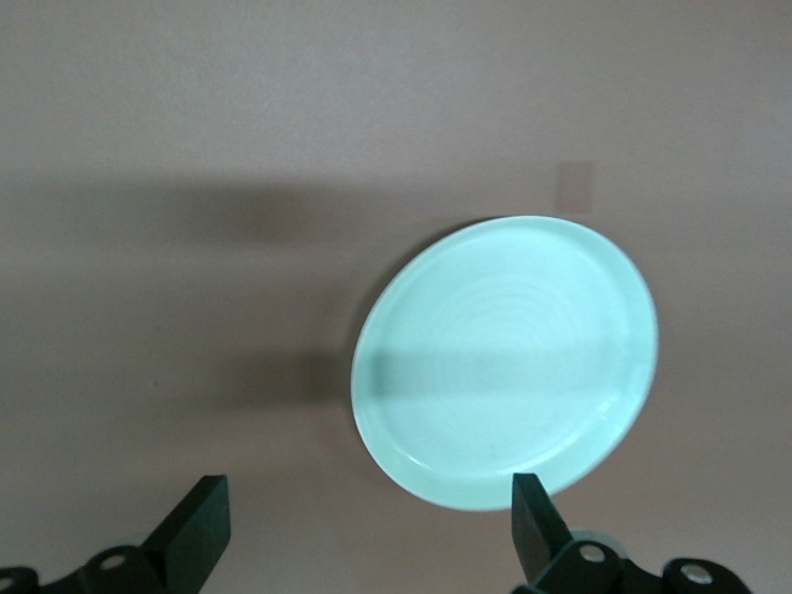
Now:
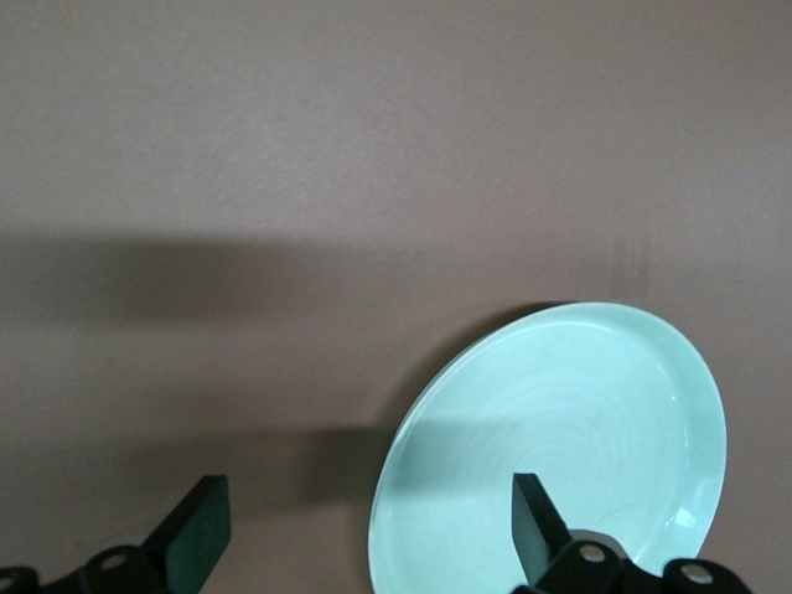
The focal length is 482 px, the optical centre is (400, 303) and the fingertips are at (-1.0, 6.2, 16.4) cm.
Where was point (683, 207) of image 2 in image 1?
[626, 134]
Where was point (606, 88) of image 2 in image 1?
[551, 31]
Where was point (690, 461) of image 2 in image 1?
[628, 350]
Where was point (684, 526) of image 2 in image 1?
[622, 404]
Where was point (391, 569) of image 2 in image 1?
[385, 437]
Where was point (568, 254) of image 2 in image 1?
[517, 176]
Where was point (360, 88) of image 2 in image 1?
[336, 46]
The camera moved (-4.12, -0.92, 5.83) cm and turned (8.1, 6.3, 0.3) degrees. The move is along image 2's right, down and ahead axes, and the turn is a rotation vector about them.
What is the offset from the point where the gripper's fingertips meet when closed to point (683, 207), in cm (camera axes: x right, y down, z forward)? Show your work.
Match in image 1: (626, 134)
Lens distortion: small
Without the rotation = (626, 134) rotated by (-8.1, -6.3, -0.3) degrees = (557, 212)
Disparity in x = 557 - 683 = -126 px
Pixels from centre = 557 - 400 = 157 px
Depth = (focal length * move right - pixels from centre * move ahead) / disparity = (482 * (-4.12) - 157 * 5.83) / (-126) = (-1985.84 - 915.31) / (-126) = -2901.15 / (-126) = 23.0 cm
Right of the camera ~ 13.7 cm
Down from the camera ~ -4.6 cm
From the fingertips = (right, down, depth) - fingertips = (13.7, -4.6, 23.0) - (-1.0, 6.2, 16.4) = (14.7, -10.8, 6.6) cm
Between the fingers? no
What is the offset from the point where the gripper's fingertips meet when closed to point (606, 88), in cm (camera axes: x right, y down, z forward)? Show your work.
Match in image 1: (551, 31)
Lens distortion: small
Without the rotation = (551, 31) rotated by (-8.1, -6.3, -0.3) degrees = (486, 120)
Disparity in x = 486 - 606 = -120 px
Pixels from centre = 486 - 400 = 86 px
Depth = (focal length * move right - pixels from centre * move ahead) / disparity = (482 * (-4.12) - 86 * 5.83) / (-120) = (-1985.84 - 501.38) / (-120) = -2487.22 / (-120) = 20.7 cm
Right of the camera ~ 9.0 cm
Down from the camera ~ -9.4 cm
From the fingertips = (right, down, depth) - fingertips = (9.0, -9.4, 20.7) - (-1.0, 6.2, 16.4) = (10.0, -15.6, 4.3) cm
Between the fingers? no
